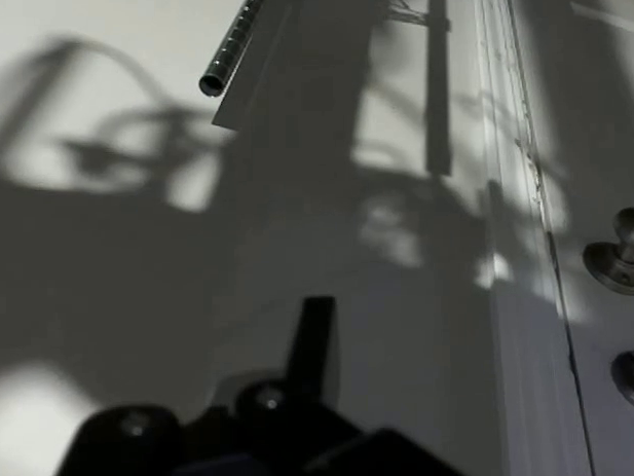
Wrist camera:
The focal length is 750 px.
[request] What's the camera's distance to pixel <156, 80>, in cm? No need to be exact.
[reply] About 75 centimetres
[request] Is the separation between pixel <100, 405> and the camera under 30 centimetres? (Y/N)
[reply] N
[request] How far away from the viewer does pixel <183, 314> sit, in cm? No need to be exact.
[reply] About 53 centimetres
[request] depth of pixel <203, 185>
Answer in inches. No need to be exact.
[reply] About 25 inches
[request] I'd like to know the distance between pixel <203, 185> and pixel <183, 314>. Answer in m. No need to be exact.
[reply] About 0.15 metres
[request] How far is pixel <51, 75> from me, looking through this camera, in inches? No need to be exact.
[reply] About 28 inches
